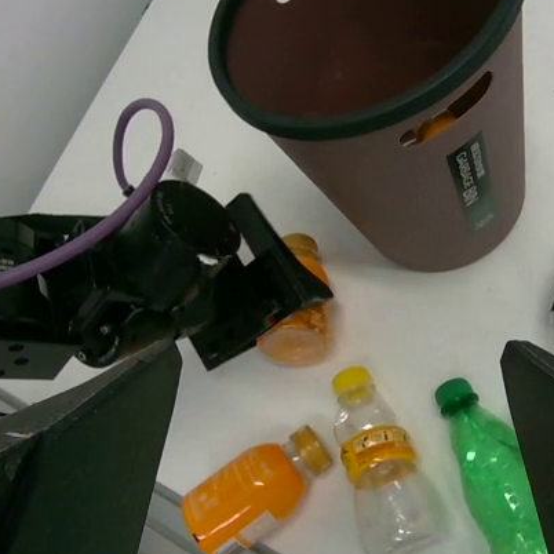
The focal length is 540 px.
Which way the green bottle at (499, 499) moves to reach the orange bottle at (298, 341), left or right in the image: left.
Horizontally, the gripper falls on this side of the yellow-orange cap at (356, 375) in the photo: left
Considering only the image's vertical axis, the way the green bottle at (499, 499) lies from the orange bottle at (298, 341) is down.
